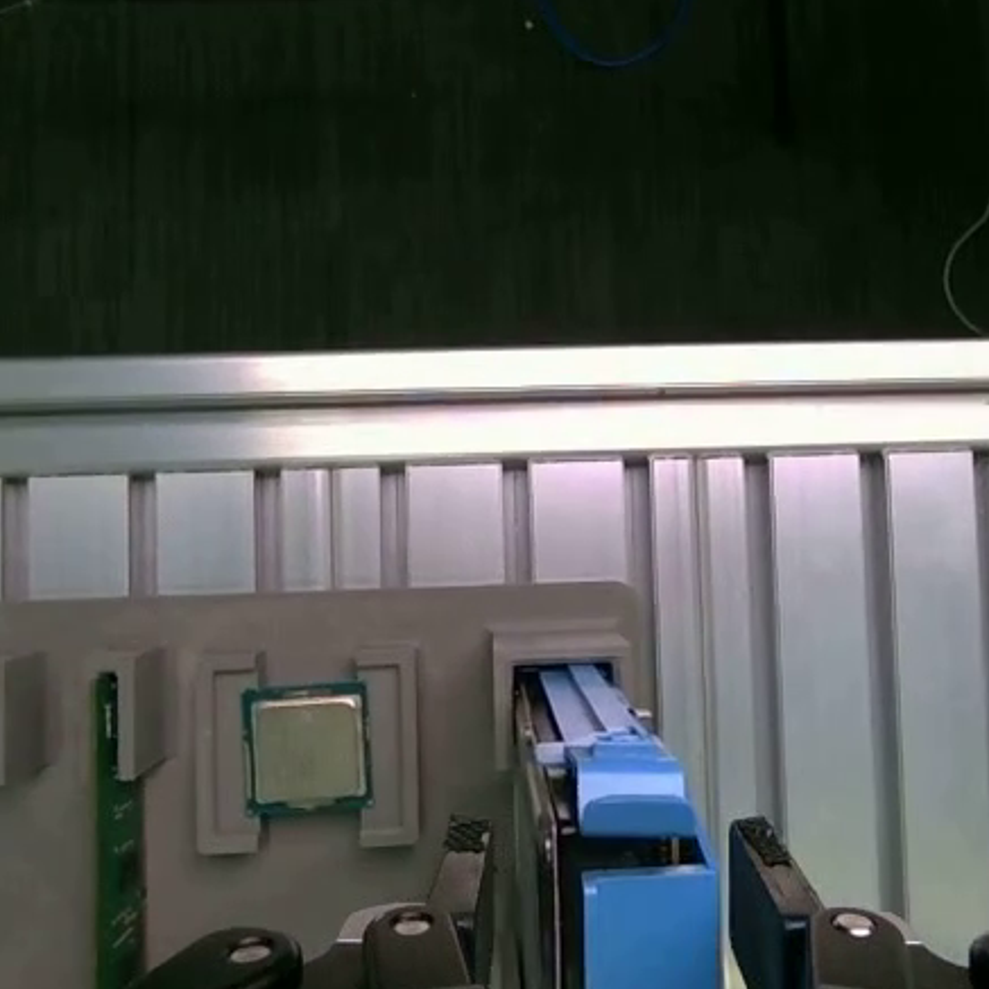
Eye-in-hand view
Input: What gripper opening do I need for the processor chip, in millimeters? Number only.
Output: 35
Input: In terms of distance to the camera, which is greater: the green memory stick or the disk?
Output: green memory stick
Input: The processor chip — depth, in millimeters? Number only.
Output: 261
